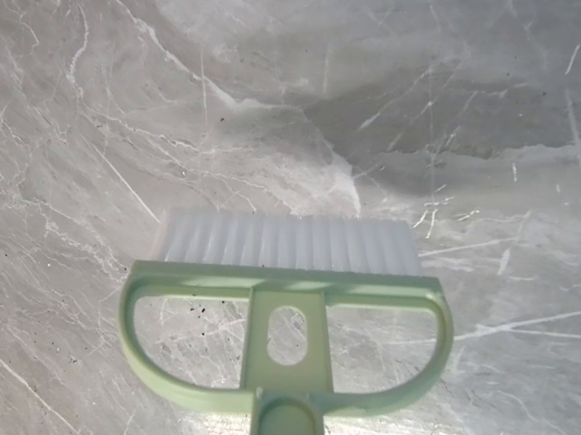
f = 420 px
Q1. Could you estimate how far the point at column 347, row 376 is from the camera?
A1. 21 cm

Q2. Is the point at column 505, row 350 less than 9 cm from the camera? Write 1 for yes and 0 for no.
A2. 0

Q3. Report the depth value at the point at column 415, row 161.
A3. 20 cm

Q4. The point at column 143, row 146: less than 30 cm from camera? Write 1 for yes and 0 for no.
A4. 1

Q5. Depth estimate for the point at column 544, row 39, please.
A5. 18 cm

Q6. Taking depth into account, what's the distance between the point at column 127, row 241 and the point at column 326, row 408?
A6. 18 cm

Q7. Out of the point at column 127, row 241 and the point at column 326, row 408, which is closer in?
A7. the point at column 326, row 408

